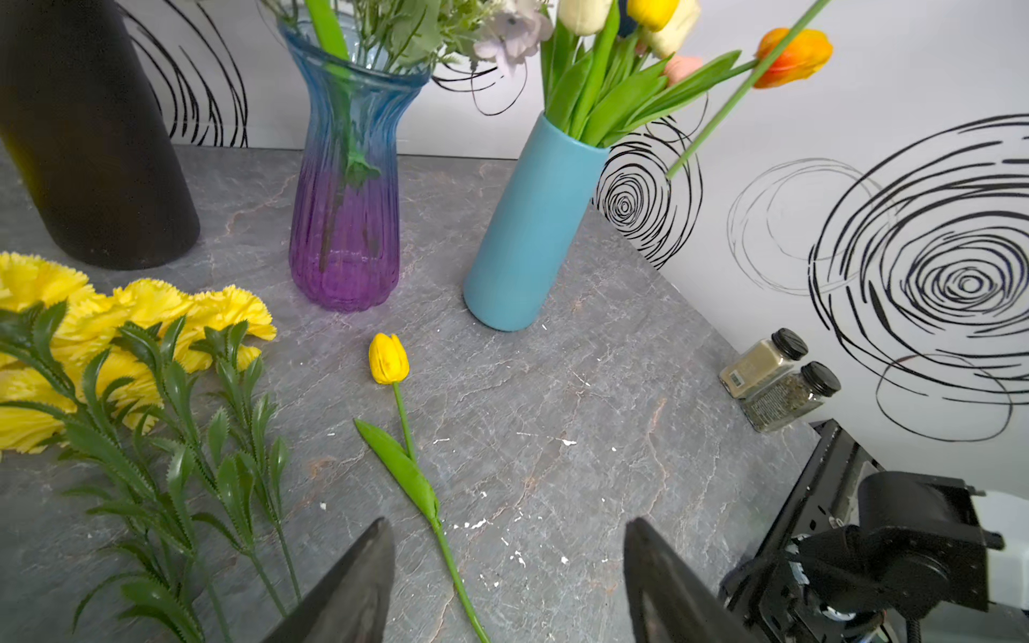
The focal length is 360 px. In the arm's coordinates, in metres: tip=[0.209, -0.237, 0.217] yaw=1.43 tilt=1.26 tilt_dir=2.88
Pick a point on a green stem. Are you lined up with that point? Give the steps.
Green stem: at (769, 59)
Going straight down, the gripper lands at: (394, 630)
Offset right in the image ≈ 0.147 m
Offset up in the image ≈ 0.259 m
Image right, in the arm's axes = (cos(yaw), sin(yaw)) = (cos(1.43), sin(1.43)) = (0.140, 0.990)
Image up, in the arm's axes = (-sin(yaw), cos(yaw)) = (-0.990, 0.140)
Move = offset right · image right + offset up · image up = 0.147 · (0.140, 0.990) + 0.259 · (-0.990, 0.140) = (-0.236, 0.182) m
Goal = tip + move = (0.209, -0.237) + (-0.236, 0.182) = (-0.027, -0.055) m
Length of the move = √((-0.236)² + 0.182²) = 0.298 m
Lined up (within 0.02 m)? 0.298 ≥ 0.02, so no
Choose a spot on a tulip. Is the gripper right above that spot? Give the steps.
Tulip: at (805, 57)
Going straight down, the gripper lands at: (394, 630)
Offset right in the image ≈ 0.167 m
Offset up in the image ≈ 0.258 m
Image right, in the arm's axes = (cos(yaw), sin(yaw)) = (cos(1.43), sin(1.43)) = (0.140, 0.990)
Image up, in the arm's axes = (-sin(yaw), cos(yaw)) = (-0.990, 0.140)
Move = offset right · image right + offset up · image up = 0.167 · (0.140, 0.990) + 0.258 · (-0.990, 0.140) = (-0.232, 0.201) m
Goal = tip + move = (0.209, -0.237) + (-0.232, 0.201) = (-0.023, -0.036) m
Length of the move = √((-0.232)² + 0.201²) = 0.307 m
Lined up (within 0.02 m)? 0.307 ≥ 0.02, so no
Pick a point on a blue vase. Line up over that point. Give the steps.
Blue vase: at (541, 208)
Going straight down, the gripper lands at: (394, 630)
Offset right in the image ≈ 0.051 m
Offset up in the image ≈ 0.276 m
Image right, in the arm's axes = (cos(yaw), sin(yaw)) = (cos(1.43), sin(1.43)) = (0.140, 0.990)
Image up, in the arm's axes = (-sin(yaw), cos(yaw)) = (-0.990, 0.140)
Move = offset right · image right + offset up · image up = 0.051 · (0.140, 0.990) + 0.276 · (-0.990, 0.140) = (-0.266, 0.089) m
Goal = tip + move = (0.209, -0.237) + (-0.266, 0.089) = (-0.057, -0.148) m
Length of the move = √((-0.266)² + 0.089²) = 0.280 m
Lined up already (within 0.02 m)? 0.280 ≥ 0.02, so no
